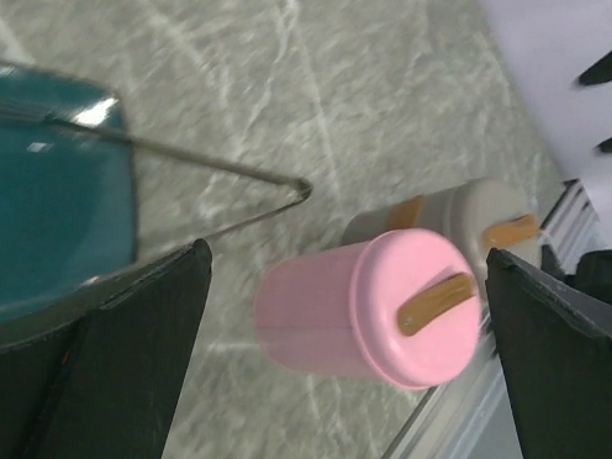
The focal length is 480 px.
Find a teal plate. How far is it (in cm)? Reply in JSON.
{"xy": [53, 193], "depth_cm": 32.1}
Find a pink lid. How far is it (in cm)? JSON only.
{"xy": [407, 260], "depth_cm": 32.1}
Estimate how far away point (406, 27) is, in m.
0.635
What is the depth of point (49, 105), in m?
0.326
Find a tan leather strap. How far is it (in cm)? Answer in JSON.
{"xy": [439, 297], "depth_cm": 32.1}
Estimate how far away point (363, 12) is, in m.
0.586
